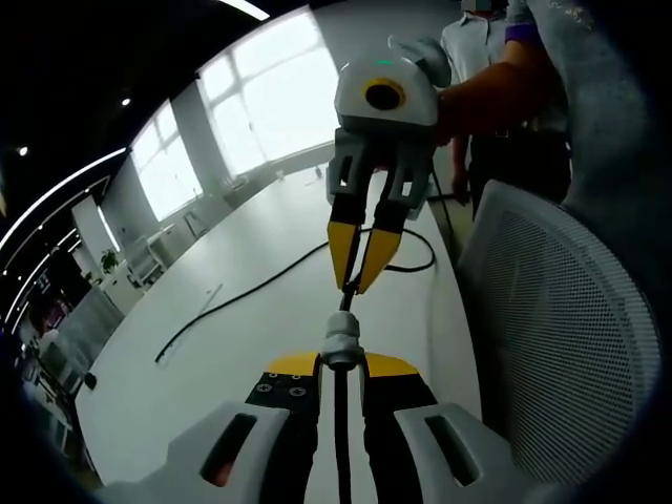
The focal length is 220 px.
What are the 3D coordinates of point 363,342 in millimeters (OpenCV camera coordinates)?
(32, 122, 290)

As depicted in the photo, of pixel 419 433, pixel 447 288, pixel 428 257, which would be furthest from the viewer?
pixel 428 257

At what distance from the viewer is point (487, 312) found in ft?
0.830

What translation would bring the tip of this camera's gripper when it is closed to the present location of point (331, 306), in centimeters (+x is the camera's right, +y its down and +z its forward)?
(-1.9, 3.0, 25.9)

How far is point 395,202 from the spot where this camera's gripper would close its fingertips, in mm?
108

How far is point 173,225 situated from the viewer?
9.213ft

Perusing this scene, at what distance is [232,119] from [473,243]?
3.223 m

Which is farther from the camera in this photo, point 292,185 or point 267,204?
point 292,185

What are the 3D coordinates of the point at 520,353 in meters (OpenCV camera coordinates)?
(0.199, 0.110, 0.168)

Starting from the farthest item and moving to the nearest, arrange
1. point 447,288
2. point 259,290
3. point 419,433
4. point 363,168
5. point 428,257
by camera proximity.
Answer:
point 259,290 > point 428,257 > point 447,288 > point 363,168 > point 419,433

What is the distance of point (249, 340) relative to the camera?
0.355m

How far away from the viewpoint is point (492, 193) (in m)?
0.256

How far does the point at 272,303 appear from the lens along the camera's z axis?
0.429 meters

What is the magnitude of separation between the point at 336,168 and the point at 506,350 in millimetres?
272

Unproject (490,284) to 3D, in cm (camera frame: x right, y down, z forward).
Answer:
(21.2, 4.2, 26.0)

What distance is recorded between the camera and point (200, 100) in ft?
7.294

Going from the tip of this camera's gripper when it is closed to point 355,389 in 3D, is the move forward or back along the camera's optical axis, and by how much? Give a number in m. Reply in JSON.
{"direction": "forward", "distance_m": 0.118}

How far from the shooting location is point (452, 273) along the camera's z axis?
1.124 ft

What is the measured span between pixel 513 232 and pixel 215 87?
3.592m

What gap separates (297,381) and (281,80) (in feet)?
9.569

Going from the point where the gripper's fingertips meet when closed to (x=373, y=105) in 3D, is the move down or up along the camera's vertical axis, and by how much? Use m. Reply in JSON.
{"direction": "up", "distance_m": 0.159}

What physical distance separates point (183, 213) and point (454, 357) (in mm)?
4360

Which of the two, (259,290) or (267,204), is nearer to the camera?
(259,290)

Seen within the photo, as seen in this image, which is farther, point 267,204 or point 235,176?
point 235,176

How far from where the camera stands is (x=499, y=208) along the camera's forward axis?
0.809 feet

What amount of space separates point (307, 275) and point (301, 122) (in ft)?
7.953

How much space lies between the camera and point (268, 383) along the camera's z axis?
2.99 inches
